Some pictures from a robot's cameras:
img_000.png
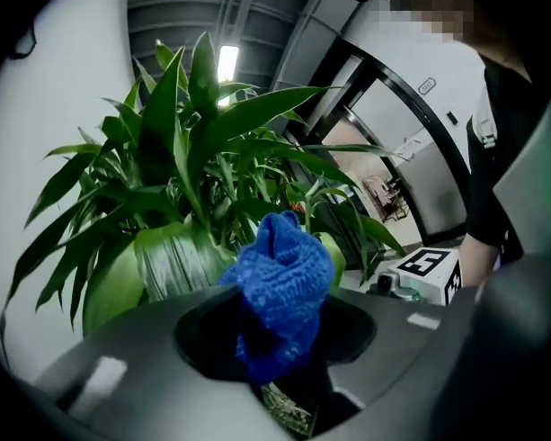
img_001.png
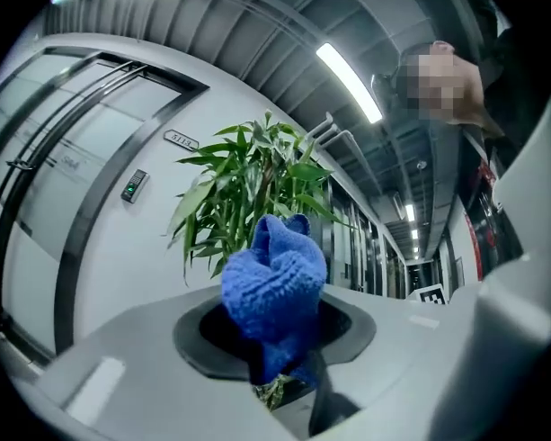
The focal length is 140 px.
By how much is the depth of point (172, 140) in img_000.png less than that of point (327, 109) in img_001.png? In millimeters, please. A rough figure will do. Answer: 1476 mm
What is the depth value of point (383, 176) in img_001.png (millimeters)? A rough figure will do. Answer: 2462 mm
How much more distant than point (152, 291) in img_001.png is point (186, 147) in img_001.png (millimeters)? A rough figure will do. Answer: 266 mm
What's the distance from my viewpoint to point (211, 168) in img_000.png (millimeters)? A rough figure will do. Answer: 223 mm
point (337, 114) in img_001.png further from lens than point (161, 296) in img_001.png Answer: yes
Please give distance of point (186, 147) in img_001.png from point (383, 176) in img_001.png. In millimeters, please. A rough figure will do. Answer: 3477 mm
